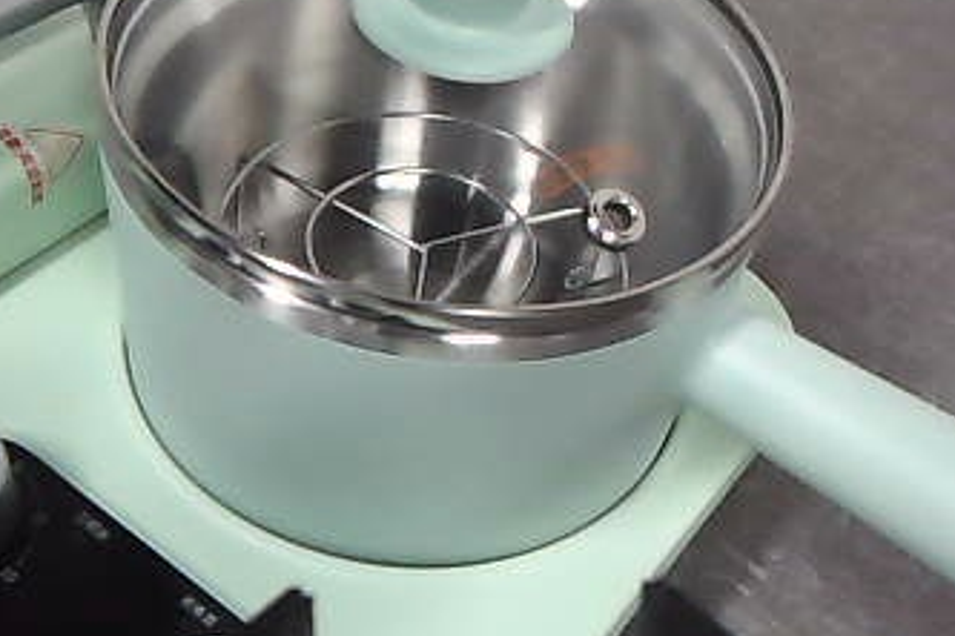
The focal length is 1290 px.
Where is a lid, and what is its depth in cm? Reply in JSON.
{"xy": [397, 167], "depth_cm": 34.6}
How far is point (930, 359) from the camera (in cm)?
46.3
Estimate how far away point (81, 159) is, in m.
0.35
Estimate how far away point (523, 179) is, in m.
0.33
